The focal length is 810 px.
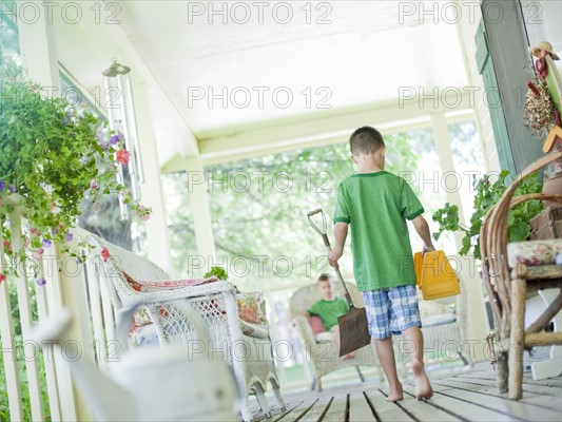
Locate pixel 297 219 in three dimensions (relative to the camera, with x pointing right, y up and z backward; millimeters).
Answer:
(243, -129, -11631)

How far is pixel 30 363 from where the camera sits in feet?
10.1

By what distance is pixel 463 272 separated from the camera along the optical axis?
8.19 metres

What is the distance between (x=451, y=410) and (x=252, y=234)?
31.3 feet

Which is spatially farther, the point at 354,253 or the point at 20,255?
the point at 354,253

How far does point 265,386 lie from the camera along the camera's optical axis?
3730 millimetres

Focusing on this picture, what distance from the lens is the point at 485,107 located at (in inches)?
223

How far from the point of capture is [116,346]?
10.7ft

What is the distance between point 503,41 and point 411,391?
203 centimetres

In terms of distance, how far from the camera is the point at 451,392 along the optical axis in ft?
11.2

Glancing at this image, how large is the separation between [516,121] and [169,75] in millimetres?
3145

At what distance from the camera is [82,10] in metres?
4.83

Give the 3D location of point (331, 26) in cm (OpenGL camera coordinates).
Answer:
(39, 140, -615)

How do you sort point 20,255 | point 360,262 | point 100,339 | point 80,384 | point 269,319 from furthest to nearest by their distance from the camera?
point 269,319 > point 100,339 > point 360,262 > point 20,255 > point 80,384

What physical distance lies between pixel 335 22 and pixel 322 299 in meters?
2.86

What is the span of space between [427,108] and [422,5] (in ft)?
8.16

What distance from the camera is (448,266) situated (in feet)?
11.1

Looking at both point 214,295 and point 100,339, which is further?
point 100,339

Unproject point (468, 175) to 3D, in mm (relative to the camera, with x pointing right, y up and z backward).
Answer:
(2233, 420, -9567)

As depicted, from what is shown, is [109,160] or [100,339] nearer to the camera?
[109,160]

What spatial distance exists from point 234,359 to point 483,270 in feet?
3.33

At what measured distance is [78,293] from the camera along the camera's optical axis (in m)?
3.56

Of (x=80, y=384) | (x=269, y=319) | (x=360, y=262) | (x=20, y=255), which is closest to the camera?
(x=80, y=384)
